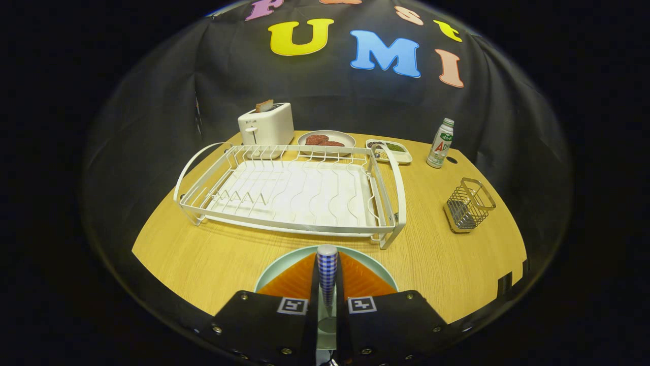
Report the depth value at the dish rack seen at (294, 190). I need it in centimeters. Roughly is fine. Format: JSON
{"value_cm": 37}

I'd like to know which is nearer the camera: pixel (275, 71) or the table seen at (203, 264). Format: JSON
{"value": "table seen at (203, 264)"}

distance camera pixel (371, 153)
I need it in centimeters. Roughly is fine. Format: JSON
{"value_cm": 36}

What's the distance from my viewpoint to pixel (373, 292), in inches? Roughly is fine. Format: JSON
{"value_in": 3}

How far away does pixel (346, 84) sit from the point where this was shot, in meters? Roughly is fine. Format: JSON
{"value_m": 0.60}

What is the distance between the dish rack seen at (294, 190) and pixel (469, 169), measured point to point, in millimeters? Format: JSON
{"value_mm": 652}

